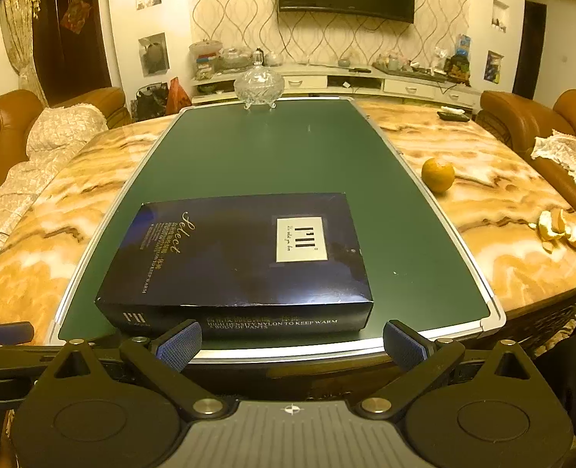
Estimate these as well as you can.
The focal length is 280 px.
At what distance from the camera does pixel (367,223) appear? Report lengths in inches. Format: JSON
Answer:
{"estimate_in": 15.7}
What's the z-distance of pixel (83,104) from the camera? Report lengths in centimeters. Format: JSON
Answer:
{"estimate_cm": 113.0}
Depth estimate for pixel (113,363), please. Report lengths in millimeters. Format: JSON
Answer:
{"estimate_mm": 71}
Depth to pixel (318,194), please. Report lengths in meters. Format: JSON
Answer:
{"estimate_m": 0.347}
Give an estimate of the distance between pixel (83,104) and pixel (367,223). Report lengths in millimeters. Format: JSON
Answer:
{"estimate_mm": 1558}
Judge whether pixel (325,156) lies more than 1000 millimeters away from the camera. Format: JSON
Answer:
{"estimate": false}
